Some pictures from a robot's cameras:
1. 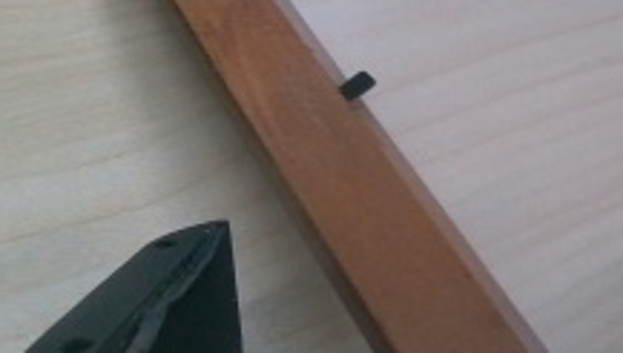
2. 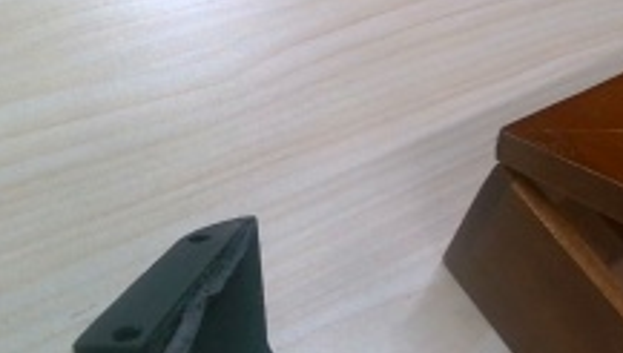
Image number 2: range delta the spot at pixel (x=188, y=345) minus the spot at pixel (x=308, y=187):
-0.138 metres.
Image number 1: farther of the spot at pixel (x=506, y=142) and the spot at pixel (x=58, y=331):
The spot at pixel (x=506, y=142).
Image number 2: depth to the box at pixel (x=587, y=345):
0.152 metres.
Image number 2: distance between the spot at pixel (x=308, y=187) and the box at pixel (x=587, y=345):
0.102 metres.
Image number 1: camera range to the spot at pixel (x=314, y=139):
0.093 metres.
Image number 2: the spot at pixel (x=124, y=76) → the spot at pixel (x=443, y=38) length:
0.126 metres.
